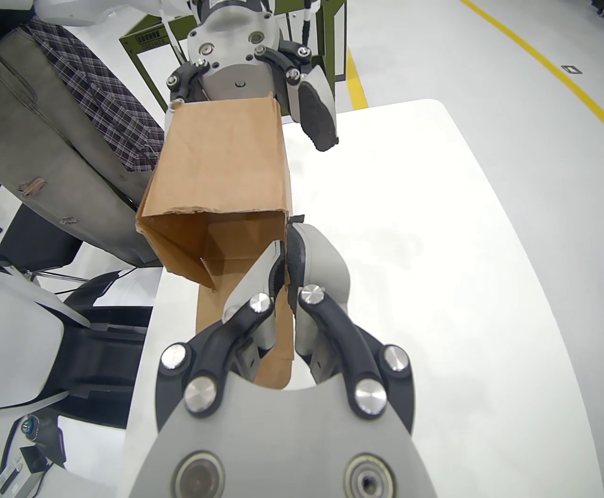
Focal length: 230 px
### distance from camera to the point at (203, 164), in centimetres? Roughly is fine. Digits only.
12

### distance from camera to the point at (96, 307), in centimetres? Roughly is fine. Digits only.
68

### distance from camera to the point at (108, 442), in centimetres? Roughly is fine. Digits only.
50

